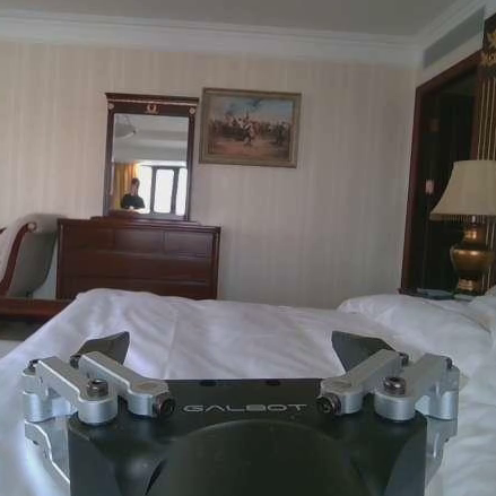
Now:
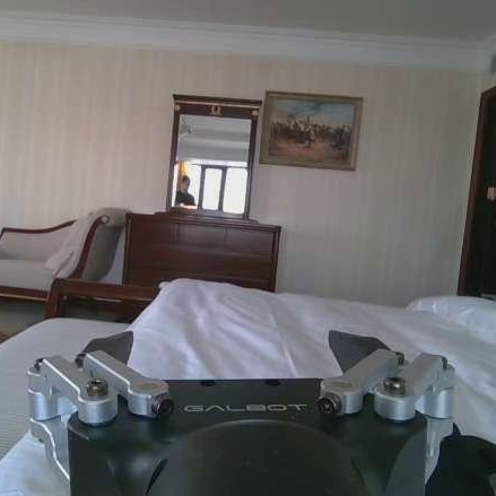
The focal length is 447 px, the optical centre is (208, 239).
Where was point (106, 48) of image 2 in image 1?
[33, 44]
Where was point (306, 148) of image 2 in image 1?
[246, 146]
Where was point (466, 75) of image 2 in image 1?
[400, 69]
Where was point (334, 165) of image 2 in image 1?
[275, 163]
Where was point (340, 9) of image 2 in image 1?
[273, 3]
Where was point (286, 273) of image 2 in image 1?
[229, 276]
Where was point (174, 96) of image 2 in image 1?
[107, 95]
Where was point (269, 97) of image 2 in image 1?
[206, 94]
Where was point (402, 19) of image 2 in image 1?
[335, 14]
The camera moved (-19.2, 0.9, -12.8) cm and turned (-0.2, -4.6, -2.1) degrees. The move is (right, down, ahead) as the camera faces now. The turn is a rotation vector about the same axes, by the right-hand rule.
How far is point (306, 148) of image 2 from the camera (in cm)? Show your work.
Match in image 1: (246, 146)
Lens distortion: small
Without the rotation = (246, 146) rotated by (0.2, 4.6, 2.1) degrees = (286, 146)
Shift in x = 286 - 306 = -20 px
Pixels from centre = 286 - 208 = 78 px
Depth = (focal length * move right - pixels from centre * move ahead) / shift = (447 * (-19.2) - 78 * (-12.8)) / (-20) = (-8582.4 - (-998.4)) / (-20) = -7584 / (-20) = 379.2 cm
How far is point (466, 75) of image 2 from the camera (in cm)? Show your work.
Match in image 1: (400, 69)
Lens distortion: small
Without the rotation = (400, 69) rotated by (0.2, 4.6, 2.1) degrees = (451, 69)
Shift in x = 451 - 466 = -15 px
Pixels from centre = 451 - 208 = 243 px
Depth = (focal length * move right - pixels from centre * move ahead) / shift = (447 * (-19.2) - 243 * (-12.8)) / (-15) = (-8582.4 - (-3110.4)) / (-15) = -5472 / (-15) = 364.8 cm
